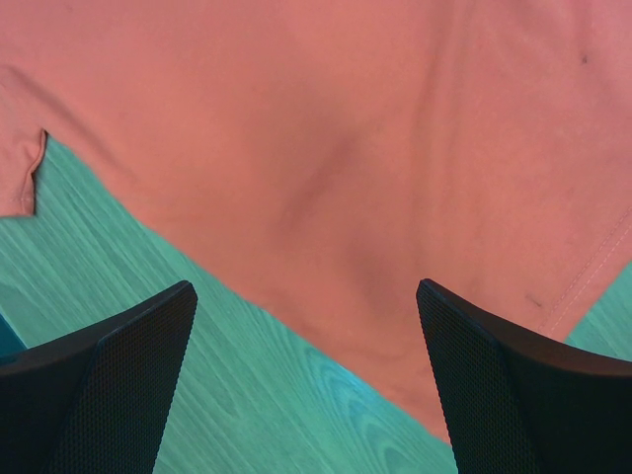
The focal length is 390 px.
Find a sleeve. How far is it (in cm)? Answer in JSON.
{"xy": [23, 138], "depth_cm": 27.5}
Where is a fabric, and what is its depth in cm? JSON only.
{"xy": [337, 153], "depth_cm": 24.4}
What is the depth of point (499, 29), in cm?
22.1
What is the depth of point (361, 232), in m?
0.25
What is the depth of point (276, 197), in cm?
25.5
